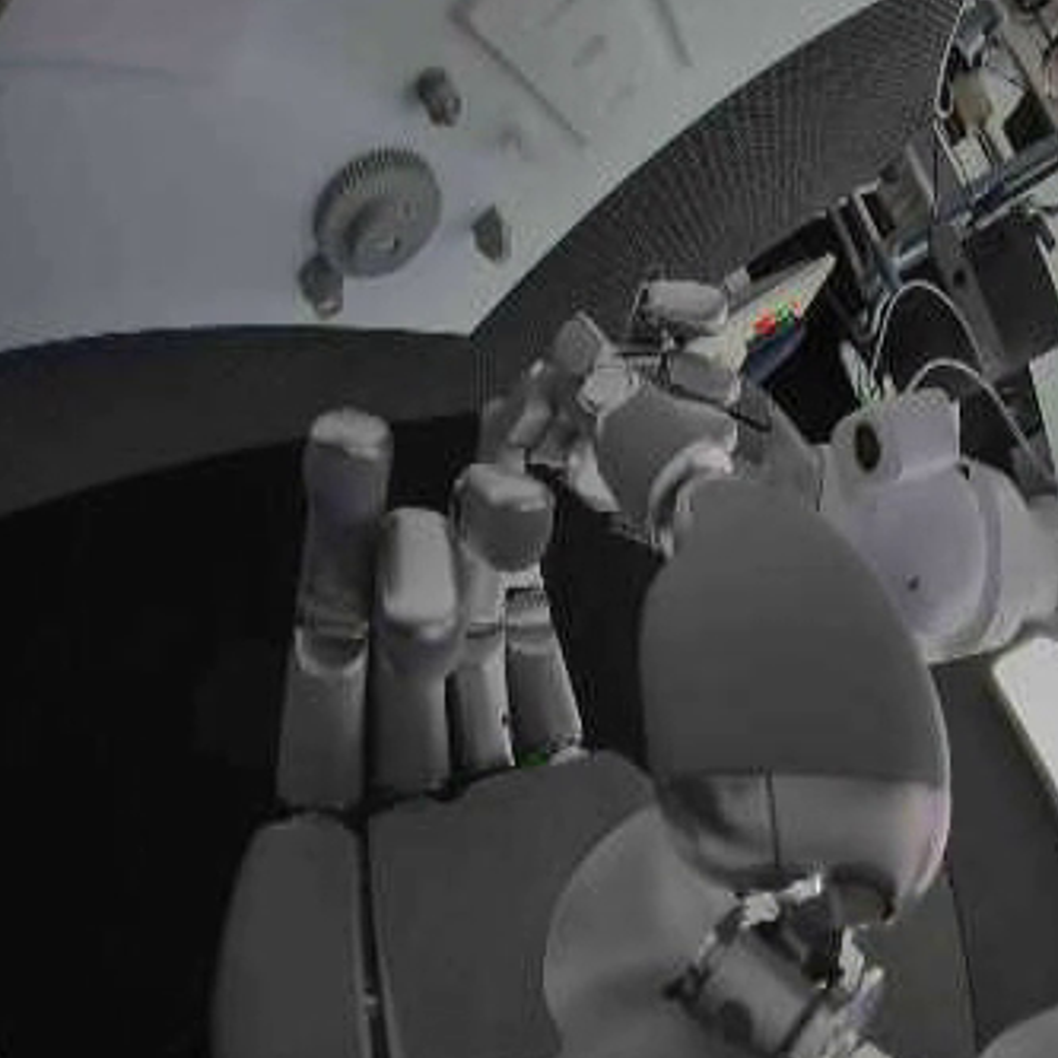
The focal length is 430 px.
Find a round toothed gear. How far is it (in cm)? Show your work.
Location: (376, 211)
Opposite edges: (378, 150), (378, 274)
Size in the image = 274 - 150 = 124 px
Physical size ≈ 4.7 cm
Depth = focal length · physical size / size in the image = 430 · 4.7 / 124 = 16.3 cm
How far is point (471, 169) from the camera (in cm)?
18.4
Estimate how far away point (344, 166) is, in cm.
13.8
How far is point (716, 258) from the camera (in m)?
0.488
